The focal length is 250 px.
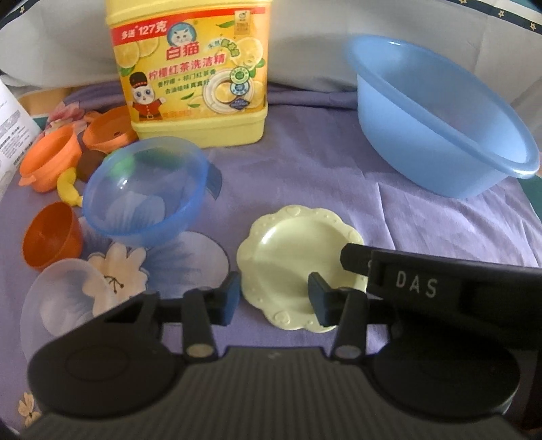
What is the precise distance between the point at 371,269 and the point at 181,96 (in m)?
0.210

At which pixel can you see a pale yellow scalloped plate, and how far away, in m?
(295,257), 0.180 m

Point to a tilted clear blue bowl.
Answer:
[146,190]

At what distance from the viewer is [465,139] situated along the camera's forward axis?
14.2 cm

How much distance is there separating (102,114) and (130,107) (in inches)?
4.80

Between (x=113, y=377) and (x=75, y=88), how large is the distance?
42.9 centimetres

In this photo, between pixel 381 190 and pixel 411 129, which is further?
pixel 381 190

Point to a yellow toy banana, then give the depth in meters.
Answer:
[68, 186], 0.198 meters

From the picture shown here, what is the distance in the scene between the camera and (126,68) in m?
0.171

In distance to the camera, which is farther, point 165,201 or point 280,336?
point 165,201

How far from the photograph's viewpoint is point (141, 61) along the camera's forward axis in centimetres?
16.6

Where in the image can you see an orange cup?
[51, 240]

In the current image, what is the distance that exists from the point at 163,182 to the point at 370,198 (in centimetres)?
19.5

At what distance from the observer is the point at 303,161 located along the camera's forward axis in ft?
0.818

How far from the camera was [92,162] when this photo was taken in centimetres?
21.6

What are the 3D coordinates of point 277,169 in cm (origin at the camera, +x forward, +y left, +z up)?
(24.0, -0.4, 4.6)

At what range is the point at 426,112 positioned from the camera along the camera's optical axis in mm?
153

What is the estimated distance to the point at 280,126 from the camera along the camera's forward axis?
0.284 meters

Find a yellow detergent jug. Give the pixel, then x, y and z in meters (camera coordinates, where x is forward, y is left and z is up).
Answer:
[191, 68], at (0.180, 0.069, 0.127)

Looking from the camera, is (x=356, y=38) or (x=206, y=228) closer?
(x=206, y=228)

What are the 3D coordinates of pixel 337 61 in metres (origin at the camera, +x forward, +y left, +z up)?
(0.297, -0.091, 0.219)

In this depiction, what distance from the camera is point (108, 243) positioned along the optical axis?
0.598 ft
